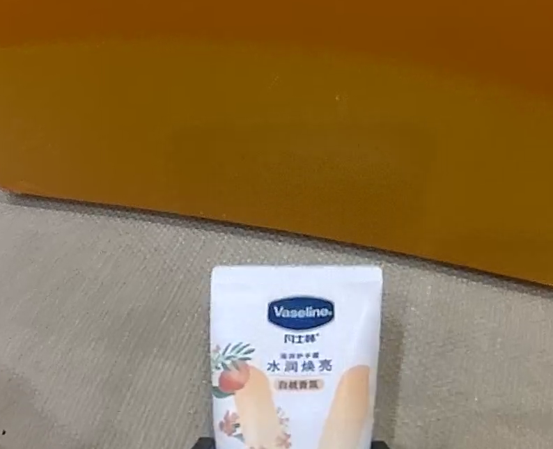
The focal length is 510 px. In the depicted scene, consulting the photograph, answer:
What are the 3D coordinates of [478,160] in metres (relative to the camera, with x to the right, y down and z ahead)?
(0.072, -0.025, 0.179)

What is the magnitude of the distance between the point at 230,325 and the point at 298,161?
92 millimetres

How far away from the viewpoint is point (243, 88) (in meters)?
0.184

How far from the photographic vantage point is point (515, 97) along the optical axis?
0.160 metres

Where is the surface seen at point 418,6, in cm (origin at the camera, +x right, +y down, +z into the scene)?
(4.3, -7.0, 14.9)

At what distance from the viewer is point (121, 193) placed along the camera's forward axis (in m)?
0.227

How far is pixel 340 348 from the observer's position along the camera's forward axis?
12.1cm

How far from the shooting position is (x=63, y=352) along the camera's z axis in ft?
0.607

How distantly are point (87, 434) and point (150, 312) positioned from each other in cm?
5.3

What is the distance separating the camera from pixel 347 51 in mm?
166

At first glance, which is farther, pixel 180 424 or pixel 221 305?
pixel 180 424

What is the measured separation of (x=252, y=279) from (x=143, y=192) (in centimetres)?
11.6

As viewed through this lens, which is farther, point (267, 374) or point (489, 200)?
point (489, 200)

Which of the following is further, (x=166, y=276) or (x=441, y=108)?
(x=166, y=276)

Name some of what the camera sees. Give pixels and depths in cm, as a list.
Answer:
- Vaseline tube [294,412]: 11.8 cm

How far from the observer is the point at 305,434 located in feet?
0.383

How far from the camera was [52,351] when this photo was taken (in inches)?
7.30
